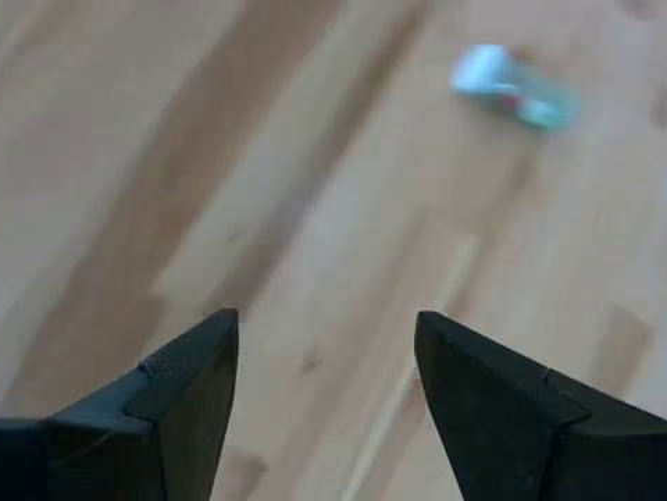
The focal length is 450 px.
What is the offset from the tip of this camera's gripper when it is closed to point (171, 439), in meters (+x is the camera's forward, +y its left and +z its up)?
(-0.051, 0.022, -0.005)

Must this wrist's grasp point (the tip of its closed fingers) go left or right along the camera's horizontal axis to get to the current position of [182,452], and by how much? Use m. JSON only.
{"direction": "left", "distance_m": 0.023}

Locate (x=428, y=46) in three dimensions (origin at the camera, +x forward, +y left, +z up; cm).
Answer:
(26.6, -5.4, 11.8)

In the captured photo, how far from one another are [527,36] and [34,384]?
1.083ft

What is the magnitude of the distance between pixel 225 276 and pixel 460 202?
0.443 feet

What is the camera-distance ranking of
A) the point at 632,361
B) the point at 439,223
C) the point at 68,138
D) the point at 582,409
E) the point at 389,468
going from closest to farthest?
1. the point at 582,409
2. the point at 68,138
3. the point at 389,468
4. the point at 439,223
5. the point at 632,361

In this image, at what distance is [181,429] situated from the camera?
6.3cm

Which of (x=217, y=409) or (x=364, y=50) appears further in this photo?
(x=364, y=50)

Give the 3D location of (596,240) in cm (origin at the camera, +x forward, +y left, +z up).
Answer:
(28.1, -15.6, 0.6)

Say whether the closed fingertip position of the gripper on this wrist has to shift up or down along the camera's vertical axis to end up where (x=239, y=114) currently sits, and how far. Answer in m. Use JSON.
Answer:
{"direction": "up", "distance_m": 0.088}

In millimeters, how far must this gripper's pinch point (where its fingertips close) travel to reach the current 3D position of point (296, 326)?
110

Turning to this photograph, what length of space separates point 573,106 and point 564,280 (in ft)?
0.337

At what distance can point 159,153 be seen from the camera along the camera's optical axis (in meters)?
0.209

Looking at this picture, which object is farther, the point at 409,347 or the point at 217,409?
the point at 409,347

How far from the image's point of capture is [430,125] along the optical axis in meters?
0.258

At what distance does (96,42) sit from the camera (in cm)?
20.7

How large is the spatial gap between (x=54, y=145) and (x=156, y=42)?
0.071 metres

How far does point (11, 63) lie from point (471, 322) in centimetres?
25.9

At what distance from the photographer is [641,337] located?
0.280m

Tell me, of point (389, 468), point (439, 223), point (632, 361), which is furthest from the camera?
point (632, 361)

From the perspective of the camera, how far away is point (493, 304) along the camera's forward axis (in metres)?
0.252

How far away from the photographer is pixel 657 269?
0.960 ft

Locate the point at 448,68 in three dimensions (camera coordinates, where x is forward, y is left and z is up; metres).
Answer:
(0.268, -0.066, 0.105)

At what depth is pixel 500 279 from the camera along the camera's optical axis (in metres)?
0.256

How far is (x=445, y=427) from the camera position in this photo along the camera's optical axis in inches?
3.68

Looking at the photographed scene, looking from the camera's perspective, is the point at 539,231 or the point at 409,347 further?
the point at 539,231

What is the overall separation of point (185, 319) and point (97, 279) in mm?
43
